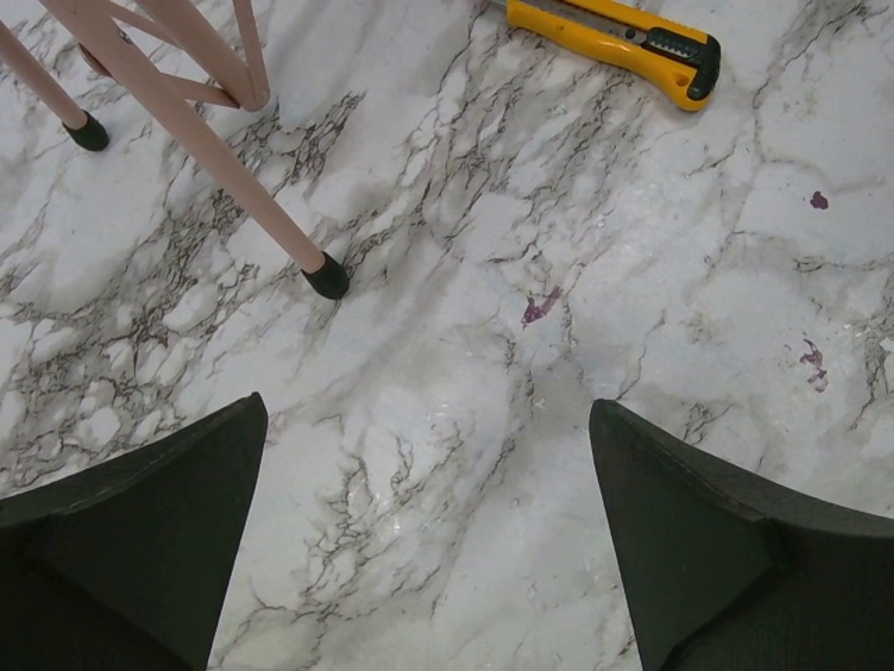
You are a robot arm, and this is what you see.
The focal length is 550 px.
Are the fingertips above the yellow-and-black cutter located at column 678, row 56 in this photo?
No.

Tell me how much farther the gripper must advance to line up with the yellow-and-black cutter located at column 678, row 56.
About 0.207 m.

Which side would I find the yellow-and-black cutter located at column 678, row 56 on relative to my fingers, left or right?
My answer: right.

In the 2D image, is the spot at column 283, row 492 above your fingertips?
No.

